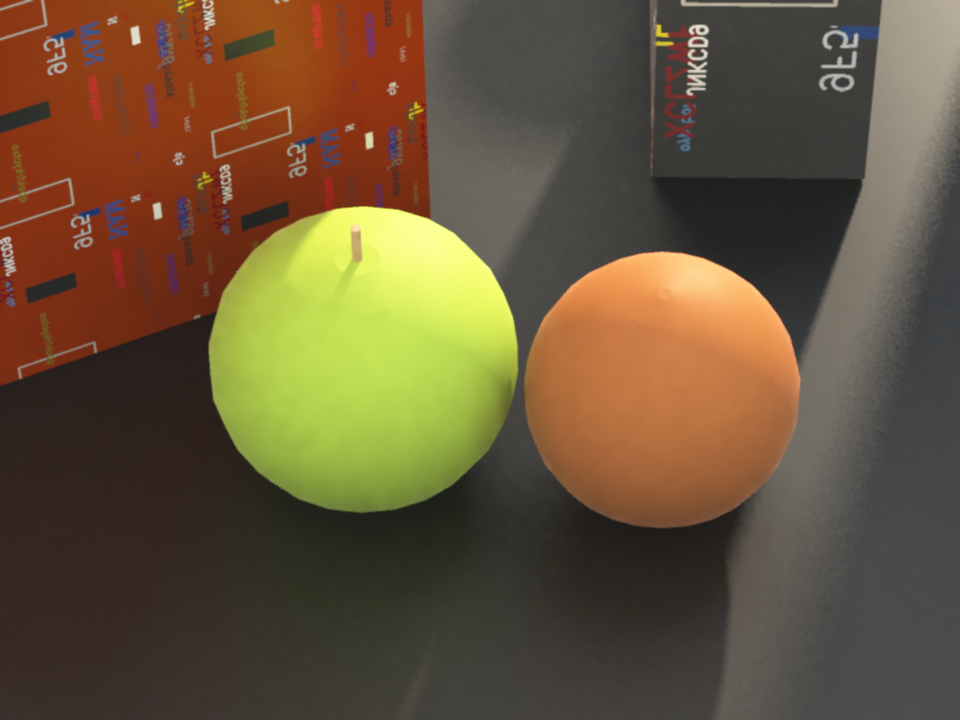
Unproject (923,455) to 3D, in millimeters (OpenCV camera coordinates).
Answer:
(111, 24, 807)

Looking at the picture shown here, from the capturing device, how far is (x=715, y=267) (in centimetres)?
76.9

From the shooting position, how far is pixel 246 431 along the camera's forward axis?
2.513 ft

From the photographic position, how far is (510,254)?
2.816 feet

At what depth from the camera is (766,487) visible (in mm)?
801

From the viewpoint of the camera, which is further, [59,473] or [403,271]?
[59,473]

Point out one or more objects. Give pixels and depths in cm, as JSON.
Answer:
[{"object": "ball", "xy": [662, 390], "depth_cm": 74.5}]

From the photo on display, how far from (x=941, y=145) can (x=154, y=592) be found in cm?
25.8

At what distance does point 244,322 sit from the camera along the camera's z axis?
762 millimetres

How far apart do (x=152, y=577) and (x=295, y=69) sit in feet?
0.428

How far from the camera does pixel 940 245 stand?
2.815 ft

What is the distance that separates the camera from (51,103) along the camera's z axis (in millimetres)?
770

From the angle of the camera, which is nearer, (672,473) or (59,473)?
(672,473)

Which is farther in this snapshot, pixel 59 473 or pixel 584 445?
pixel 59 473

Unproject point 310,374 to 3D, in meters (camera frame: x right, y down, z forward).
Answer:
(-0.040, 0.003, 0.750)

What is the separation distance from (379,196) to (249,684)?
5.79 inches

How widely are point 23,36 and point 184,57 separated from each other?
44 mm

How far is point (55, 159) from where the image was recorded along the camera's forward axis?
0.783 metres
